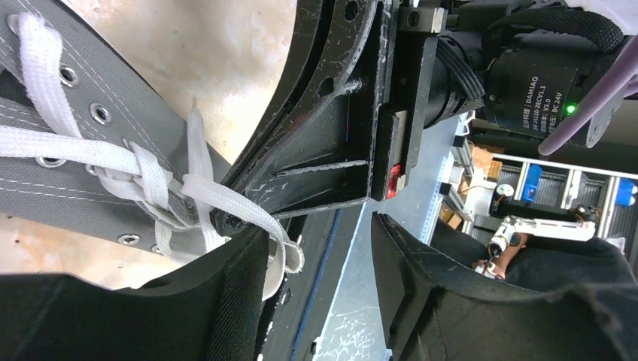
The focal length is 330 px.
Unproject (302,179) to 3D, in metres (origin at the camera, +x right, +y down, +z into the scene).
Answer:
(-0.011, -0.001, 0.165)

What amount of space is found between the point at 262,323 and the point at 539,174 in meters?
3.92

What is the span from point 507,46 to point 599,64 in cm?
4.6

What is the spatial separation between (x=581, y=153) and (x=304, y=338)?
4021mm

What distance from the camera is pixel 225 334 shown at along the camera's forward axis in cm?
7.6

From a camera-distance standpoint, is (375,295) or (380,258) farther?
(375,295)

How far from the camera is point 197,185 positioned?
13.1cm

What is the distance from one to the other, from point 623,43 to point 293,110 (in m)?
0.16

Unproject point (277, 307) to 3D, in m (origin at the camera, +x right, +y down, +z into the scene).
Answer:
(-0.049, 0.132, 0.337)

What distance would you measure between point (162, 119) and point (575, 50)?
206mm

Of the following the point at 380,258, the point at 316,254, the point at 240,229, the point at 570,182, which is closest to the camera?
the point at 380,258

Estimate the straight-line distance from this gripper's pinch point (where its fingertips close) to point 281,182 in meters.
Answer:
0.03

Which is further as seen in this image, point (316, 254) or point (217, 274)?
point (316, 254)

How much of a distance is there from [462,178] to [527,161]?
10.495 feet

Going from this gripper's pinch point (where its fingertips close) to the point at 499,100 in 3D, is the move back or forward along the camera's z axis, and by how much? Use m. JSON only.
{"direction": "forward", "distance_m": 0.035}

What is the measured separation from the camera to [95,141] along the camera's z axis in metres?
0.12

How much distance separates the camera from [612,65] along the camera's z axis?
0.465ft

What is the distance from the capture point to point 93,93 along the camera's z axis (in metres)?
0.13

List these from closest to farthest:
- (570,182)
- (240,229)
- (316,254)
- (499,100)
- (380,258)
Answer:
(380,258)
(240,229)
(499,100)
(316,254)
(570,182)

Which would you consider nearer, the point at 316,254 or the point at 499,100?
the point at 499,100

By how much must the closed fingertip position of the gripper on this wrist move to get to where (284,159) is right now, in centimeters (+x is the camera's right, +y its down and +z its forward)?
(-1.9, -2.9, 0.3)

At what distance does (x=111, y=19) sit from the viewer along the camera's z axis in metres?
0.16

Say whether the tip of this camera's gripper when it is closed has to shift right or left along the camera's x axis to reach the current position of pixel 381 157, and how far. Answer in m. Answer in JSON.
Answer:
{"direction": "right", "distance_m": 0.029}

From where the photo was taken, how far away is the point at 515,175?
3693 mm

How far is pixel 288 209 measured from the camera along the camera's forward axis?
0.16 meters

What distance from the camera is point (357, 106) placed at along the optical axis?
16.0 cm

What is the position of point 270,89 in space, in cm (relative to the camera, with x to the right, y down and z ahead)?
(-4.4, -7.4, 26.6)
